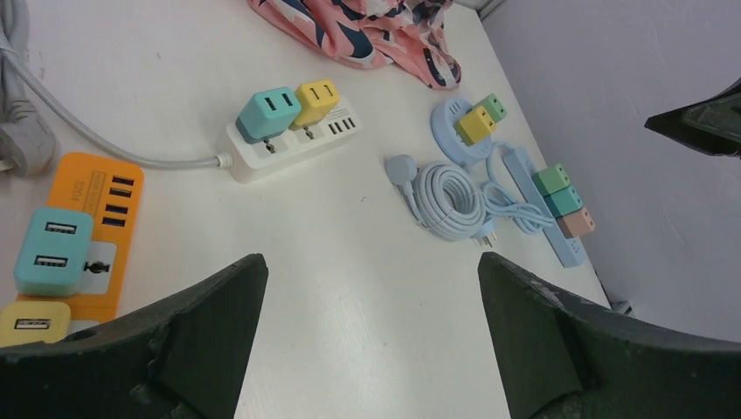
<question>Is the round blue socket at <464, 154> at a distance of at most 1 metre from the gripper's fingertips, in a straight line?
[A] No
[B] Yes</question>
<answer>B</answer>
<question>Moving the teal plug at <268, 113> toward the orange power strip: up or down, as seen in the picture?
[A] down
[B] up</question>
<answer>A</answer>
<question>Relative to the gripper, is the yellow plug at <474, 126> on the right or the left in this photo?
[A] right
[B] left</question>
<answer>A</answer>
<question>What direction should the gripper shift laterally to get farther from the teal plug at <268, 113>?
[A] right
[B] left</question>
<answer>A</answer>
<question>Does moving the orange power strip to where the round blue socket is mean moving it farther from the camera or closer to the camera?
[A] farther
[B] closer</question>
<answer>A</answer>
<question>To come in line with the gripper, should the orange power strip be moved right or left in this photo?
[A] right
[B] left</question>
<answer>A</answer>
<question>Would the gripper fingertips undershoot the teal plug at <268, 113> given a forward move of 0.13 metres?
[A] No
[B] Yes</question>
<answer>B</answer>
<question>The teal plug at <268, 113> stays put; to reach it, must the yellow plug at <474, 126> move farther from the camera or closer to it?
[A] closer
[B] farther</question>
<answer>A</answer>
